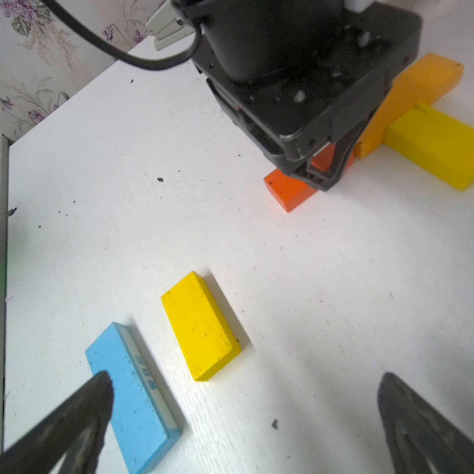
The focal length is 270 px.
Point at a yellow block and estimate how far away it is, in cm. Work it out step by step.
Location: (206, 339)
Edges: (175, 285), (220, 369)
Apparent size = sqrt((220 - 175)**2 + (369 - 285)**2) = 95 px
Real size ~ 6.0 cm
Depth = focal length * real size / apparent size = 270 * 6.0 / 95 = 17.1 cm
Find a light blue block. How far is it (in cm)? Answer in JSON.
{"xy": [143, 423], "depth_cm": 15.5}
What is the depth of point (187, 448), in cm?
15.4
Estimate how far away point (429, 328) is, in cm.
13.9
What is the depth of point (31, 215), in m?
0.327
